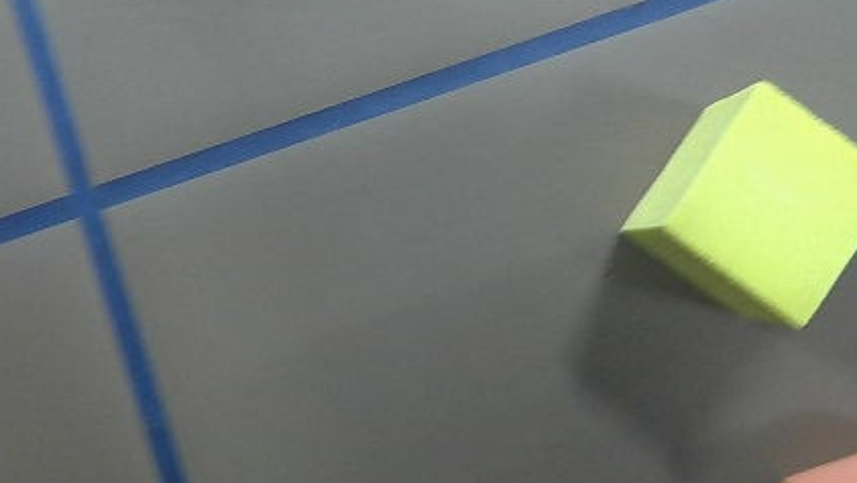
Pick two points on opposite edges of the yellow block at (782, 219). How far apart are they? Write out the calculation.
Actual span: about 7.4 cm
Endpoints: (680, 147), (845, 264)
Span in the image = sqrt((845 - 680)^2 + (264 - 147)^2) = 202 px
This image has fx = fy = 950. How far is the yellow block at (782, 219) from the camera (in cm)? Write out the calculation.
Depth = focal length * actual span / span in the image = 950 * 7.4 / 202 = 34.8 cm
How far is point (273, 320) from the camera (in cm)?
37.7
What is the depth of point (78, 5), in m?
0.38
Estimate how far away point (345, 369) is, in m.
0.38
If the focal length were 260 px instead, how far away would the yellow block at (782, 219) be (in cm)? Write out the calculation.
Depth = focal length * actual span / span in the image = 260 * 7.4 / 202 = 9.5 cm
